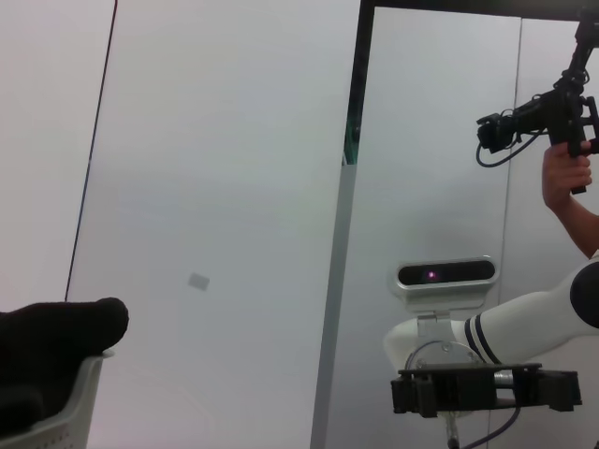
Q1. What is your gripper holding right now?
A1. Nothing that I can see.

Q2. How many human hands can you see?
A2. I can see one human hand.

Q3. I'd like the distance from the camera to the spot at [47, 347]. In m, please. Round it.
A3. About 0.37 metres from the camera.

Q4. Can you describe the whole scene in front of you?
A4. I see pale wall panels with a grey vertical strip and a dark frame between them. On the right is a white robot arm with black bands, a camera-like sensor and a black gripper, and above it a person's hand grips a black device. At the lower left there is a dark, soft-looking shape over something white.

